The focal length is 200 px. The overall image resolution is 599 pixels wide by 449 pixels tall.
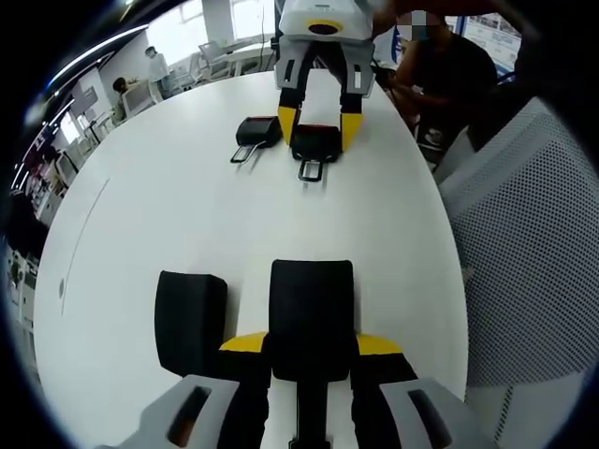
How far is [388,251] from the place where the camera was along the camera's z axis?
0.162 meters

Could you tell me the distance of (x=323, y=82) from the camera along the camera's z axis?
1.130 feet

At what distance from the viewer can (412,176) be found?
203 millimetres

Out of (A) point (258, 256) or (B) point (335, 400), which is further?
(A) point (258, 256)

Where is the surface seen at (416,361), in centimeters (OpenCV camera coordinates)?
(8.5, 9.7, 11.8)

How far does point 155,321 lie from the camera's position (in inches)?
4.10

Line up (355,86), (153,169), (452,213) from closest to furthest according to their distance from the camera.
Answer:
(355,86) → (452,213) → (153,169)

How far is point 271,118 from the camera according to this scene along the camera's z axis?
0.698 feet

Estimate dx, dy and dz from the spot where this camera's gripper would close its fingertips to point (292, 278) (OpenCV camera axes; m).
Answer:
(-0.013, -0.036, -0.002)

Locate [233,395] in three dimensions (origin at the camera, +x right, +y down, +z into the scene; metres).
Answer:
(-0.025, 0.052, 0.047)

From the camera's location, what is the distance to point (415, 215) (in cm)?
17.9

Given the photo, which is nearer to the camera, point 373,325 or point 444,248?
point 373,325

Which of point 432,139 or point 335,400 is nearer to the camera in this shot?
point 335,400

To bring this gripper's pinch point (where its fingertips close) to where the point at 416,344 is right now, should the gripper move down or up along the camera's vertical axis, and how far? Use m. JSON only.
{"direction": "down", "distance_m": 0.025}

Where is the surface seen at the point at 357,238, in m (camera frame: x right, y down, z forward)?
(0.043, 0.000, 0.167)

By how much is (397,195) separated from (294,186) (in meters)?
0.107

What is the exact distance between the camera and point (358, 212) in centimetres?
17.9

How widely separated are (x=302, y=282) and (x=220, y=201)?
0.429ft

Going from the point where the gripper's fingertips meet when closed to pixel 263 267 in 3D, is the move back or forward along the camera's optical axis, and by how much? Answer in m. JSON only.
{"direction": "forward", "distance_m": 0.040}

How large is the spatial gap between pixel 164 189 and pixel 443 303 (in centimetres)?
33.1

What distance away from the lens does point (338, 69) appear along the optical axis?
15.7cm

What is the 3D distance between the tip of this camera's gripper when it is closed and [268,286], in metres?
0.052

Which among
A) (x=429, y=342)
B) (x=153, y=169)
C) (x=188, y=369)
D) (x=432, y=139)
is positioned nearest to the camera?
(x=188, y=369)

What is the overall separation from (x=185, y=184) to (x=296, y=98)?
161 mm

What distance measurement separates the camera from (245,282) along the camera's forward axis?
0.491ft

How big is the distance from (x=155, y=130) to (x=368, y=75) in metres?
0.429

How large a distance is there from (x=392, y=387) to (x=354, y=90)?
231 millimetres
